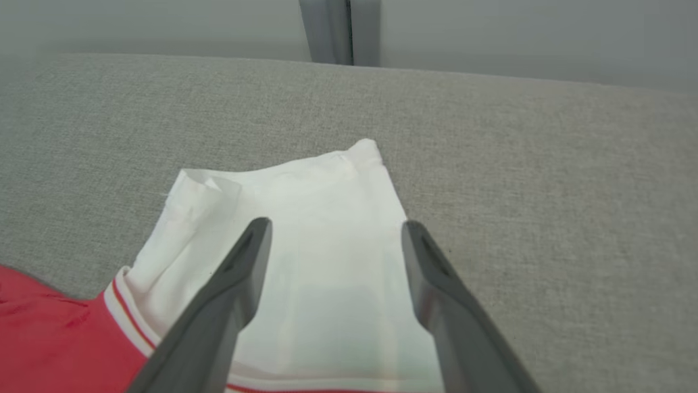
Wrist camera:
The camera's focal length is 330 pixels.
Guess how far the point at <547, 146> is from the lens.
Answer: 17.8 cm.
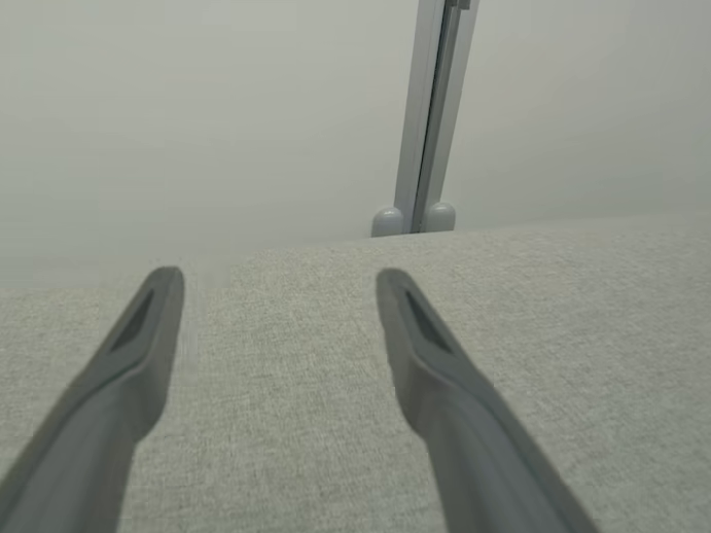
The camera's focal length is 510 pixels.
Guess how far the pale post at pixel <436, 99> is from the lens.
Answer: 59.2 cm.
